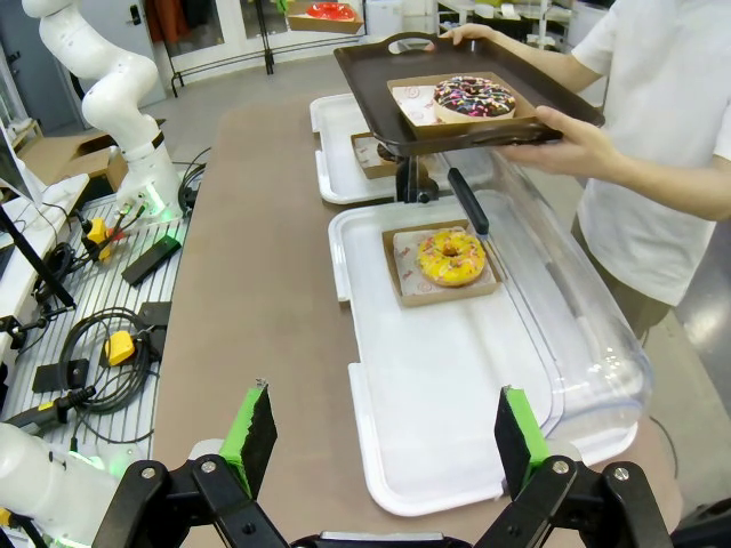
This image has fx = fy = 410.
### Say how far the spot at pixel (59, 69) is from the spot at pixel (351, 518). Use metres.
4.449 meters

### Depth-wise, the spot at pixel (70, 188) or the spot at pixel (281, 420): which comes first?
The spot at pixel (281, 420)

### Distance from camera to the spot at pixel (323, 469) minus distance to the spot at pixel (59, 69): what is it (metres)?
-2.395 meters

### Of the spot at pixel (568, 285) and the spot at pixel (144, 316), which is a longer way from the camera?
The spot at pixel (144, 316)

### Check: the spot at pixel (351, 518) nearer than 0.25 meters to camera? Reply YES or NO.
NO

